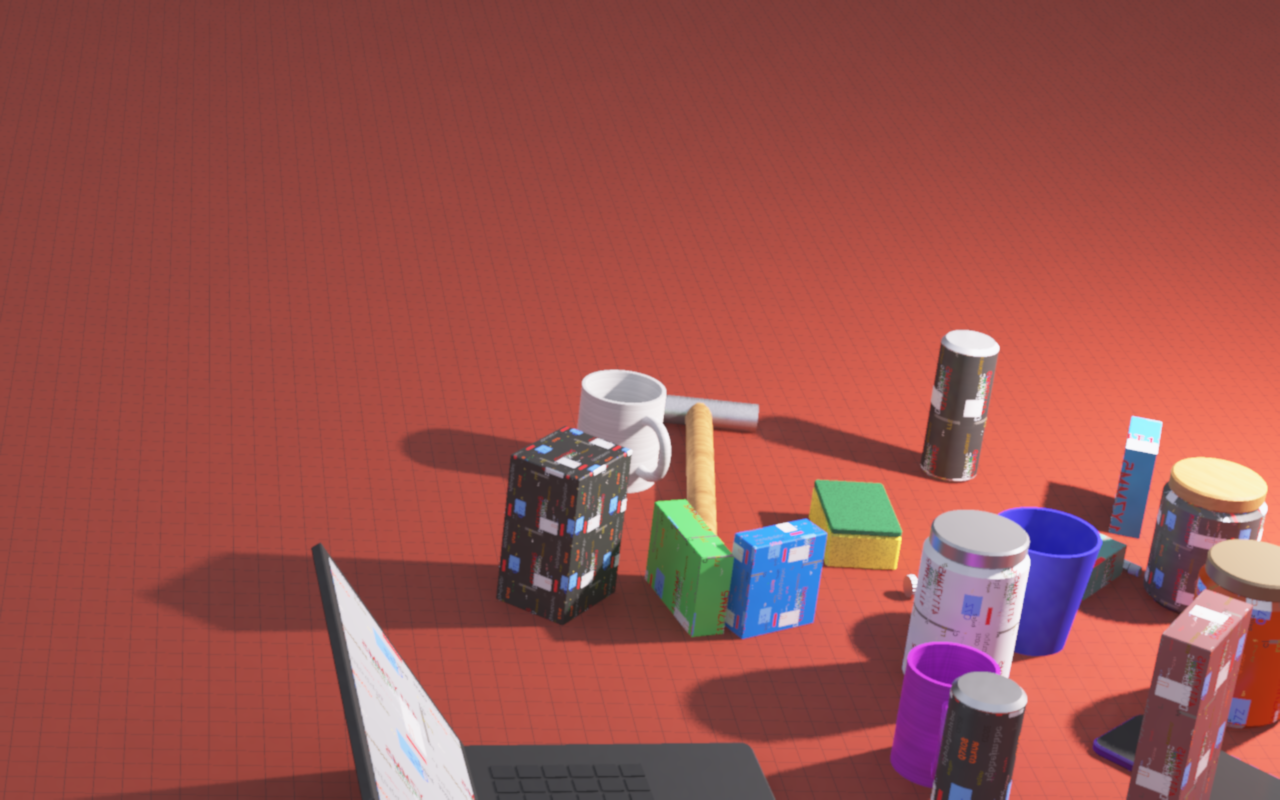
> How far away from the viewer does the jar at pixel (971,584) sit, in metres? Roughly is fine. Reply in plain English.
Roughly 2.1 m from the viewpoint.
> Could you estimate how far the spot at pixel (582,500) is from the camera, in metres? Roughly is fine. Reply in plain English.
Approximately 2.1 m.
> Distance of the spot at pixel (707,627) from the lens, in metres? Roughly is fine. Reply in plain English.
It's 2.2 m away.
> Measure the jar at pixel (971,584) to the spot at pixel (382,672), straight line. Report lengths in metres. Roughly is fine. Reply in plain English.
Roughly 0.5 m.
> How far back from the lens is the spot at pixel (548,419), in metres? Roughly is fine. Reply in plain English.
Close to 2.5 m.
> From where this photo was taken, how far away is the spot at pixel (382,672), in metres? Roughly is fine. Reply in plain English.
Somewhere near 1.8 m.
> So how far away from us is the box at pixel (775,578) in this picture, in metres? Roughly is fine. Reply in plain English.
Somewhere near 2.2 m.
